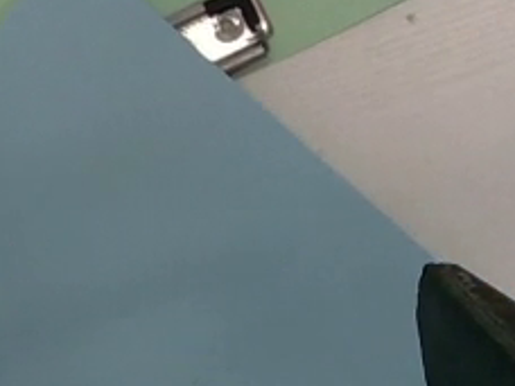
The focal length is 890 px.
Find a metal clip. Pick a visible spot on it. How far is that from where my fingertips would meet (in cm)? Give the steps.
Where the fingertips would meet: at (197, 282), depth ~ 14.9 cm
Metal clip: at (229, 25), depth ~ 30.2 cm
Ahead = object depth - fingertip depth = 30.2 - 14.9 = 15.3 cm
Right of the fingertips ~ 0.5 cm
Down from the fingertips ~ -7.1 cm
Distance = sqrt(ahead**2 + right**2 + down**2) = sqrt(15.3**2 + 0.5**2 + (-7.1)**2) = 16.9 cm
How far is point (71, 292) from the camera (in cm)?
30.7
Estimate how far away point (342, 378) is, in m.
0.30
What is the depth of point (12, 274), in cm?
30.9
